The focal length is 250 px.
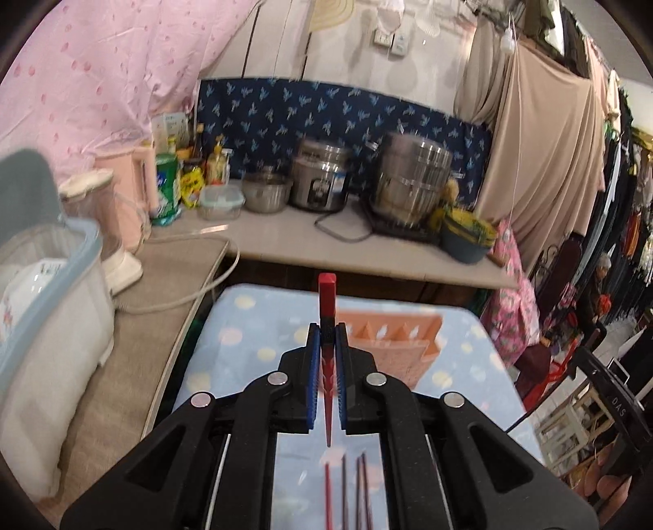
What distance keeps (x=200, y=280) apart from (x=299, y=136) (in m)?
0.83

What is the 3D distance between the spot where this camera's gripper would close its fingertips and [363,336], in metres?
0.26

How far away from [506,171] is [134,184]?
1.48m

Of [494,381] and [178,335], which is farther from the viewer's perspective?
[494,381]

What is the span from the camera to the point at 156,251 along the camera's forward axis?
1.659 ft

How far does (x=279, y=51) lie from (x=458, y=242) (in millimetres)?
1160

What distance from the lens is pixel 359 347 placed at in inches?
12.21

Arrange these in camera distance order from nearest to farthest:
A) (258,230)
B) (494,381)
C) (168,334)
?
(168,334), (494,381), (258,230)

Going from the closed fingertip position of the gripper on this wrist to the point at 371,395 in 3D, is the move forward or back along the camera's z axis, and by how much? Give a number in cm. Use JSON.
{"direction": "back", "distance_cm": 6.1}

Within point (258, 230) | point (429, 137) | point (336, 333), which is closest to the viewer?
point (336, 333)

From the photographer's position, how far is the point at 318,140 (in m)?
0.84

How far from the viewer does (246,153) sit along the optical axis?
1.07 m

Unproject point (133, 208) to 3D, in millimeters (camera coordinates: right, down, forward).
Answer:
(-465, -134, 458)

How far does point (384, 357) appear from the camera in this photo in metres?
0.33

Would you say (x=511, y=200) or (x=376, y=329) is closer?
(x=376, y=329)

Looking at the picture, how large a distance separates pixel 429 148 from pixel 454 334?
0.58 m

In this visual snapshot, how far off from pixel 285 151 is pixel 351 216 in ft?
1.45

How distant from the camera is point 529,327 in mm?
875

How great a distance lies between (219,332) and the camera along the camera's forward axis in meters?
0.44

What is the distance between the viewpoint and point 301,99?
2.998 feet

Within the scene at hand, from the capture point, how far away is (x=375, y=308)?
59.1 centimetres

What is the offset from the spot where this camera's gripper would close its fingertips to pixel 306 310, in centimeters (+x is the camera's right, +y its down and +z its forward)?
(-4.6, 6.6, 41.7)

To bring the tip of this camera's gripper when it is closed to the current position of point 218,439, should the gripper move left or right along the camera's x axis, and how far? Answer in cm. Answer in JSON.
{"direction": "left", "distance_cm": 3.1}

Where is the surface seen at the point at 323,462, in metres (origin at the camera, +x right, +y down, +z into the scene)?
(-0.006, 0.282, 0.277)

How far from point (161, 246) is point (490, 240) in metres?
1.04

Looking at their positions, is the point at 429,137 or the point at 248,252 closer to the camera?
the point at 248,252

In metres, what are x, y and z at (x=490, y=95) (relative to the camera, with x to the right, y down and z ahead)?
(0.823, -0.852, 0.845)
